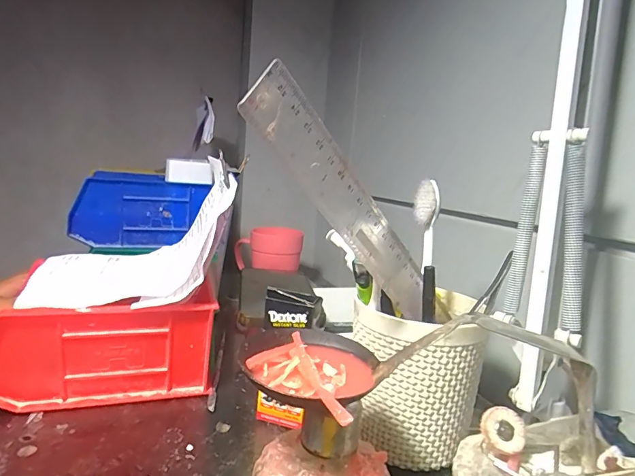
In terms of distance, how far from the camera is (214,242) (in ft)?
1.058

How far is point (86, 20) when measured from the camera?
2.271 feet

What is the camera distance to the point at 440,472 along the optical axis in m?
0.289

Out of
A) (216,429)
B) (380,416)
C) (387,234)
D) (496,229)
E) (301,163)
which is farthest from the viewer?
(496,229)

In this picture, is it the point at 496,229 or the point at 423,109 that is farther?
the point at 423,109

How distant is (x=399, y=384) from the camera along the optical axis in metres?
0.280

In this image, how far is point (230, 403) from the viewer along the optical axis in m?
0.355

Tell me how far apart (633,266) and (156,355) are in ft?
1.208

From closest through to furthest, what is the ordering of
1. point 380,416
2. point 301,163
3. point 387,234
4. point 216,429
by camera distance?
1. point 301,163
2. point 387,234
3. point 380,416
4. point 216,429

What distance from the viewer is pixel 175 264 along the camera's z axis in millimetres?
411

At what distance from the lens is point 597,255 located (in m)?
0.326

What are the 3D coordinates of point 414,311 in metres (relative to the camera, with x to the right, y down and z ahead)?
(0.062, 0.047, 0.270)

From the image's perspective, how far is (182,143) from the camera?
75.9cm

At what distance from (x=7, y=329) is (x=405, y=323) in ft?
0.904

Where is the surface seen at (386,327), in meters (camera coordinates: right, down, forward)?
(0.045, 0.059, 0.278)

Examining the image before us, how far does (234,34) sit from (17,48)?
0.356 m

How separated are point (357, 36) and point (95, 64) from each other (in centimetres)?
44.8

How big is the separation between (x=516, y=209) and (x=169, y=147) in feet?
1.981

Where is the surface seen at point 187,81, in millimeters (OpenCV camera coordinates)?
(-232, -279, 753)

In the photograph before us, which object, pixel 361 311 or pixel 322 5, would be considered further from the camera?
pixel 322 5

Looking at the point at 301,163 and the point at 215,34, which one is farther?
the point at 215,34

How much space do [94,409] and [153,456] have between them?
7.8 cm
